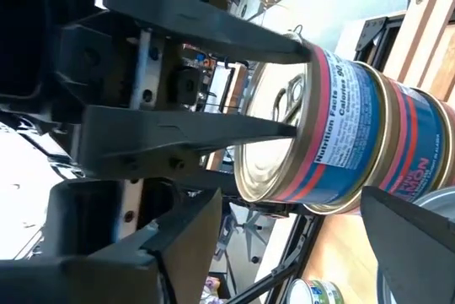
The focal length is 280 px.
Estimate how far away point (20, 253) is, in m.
3.060
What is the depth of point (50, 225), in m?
0.114
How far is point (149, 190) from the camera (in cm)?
14.6
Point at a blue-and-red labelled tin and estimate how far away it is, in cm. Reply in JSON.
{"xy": [334, 170], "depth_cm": 11.4}
